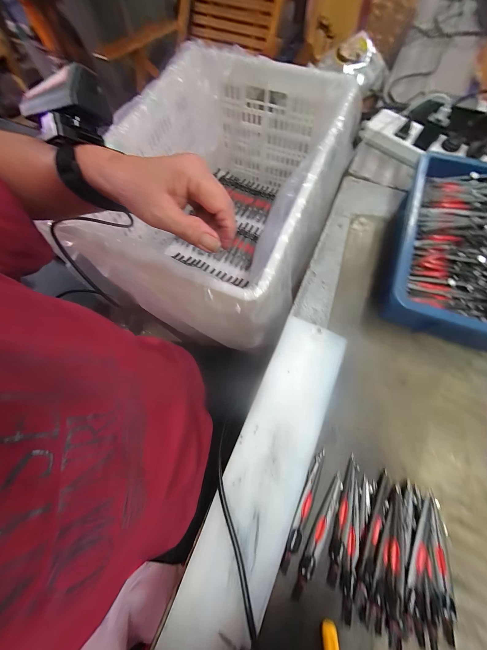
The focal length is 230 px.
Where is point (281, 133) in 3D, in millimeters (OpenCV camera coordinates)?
(89, -442, 535)

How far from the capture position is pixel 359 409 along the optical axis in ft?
1.039

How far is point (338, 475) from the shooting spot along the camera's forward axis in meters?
0.289

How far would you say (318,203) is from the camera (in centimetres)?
36.9

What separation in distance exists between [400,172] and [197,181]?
467 mm

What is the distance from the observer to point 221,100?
51.8 cm

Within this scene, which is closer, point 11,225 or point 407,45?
point 11,225

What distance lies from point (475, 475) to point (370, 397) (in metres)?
0.145

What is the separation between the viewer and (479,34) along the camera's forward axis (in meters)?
0.585

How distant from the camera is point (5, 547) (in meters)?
0.128

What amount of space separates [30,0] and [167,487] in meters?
2.873

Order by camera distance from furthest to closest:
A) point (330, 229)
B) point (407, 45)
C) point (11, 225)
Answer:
point (407, 45), point (330, 229), point (11, 225)

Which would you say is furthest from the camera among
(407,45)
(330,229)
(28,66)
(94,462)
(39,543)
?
(28,66)

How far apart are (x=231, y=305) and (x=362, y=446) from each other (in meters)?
0.250

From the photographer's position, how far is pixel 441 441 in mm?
301

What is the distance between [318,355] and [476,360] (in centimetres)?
22.7

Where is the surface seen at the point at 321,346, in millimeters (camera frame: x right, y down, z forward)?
(114, 32, 340)

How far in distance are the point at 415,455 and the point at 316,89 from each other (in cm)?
63.7

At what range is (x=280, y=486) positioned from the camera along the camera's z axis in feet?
0.921

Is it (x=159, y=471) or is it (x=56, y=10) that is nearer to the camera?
(x=159, y=471)

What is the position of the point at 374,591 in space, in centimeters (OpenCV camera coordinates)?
(13.5, 27.3, 23.7)

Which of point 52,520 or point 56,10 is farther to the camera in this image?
point 56,10

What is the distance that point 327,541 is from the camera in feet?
0.867
